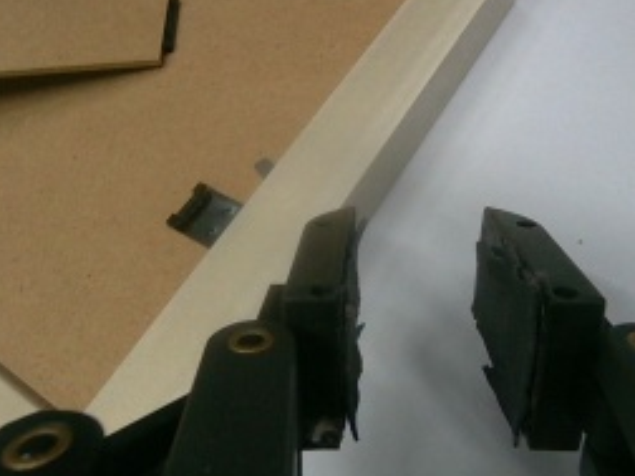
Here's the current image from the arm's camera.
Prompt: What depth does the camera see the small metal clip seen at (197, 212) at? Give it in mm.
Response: It's 146 millimetres away.

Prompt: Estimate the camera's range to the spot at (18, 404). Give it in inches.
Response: The camera is 4.3 inches from the spot at (18, 404).

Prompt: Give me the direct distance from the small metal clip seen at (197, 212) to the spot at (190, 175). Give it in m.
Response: Best guess: 0.014 metres.

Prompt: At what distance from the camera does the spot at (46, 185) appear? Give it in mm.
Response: Maybe 164 millimetres.

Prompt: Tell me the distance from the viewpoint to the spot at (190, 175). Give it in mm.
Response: 154 millimetres or so.

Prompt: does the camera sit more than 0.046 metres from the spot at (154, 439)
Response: Yep.

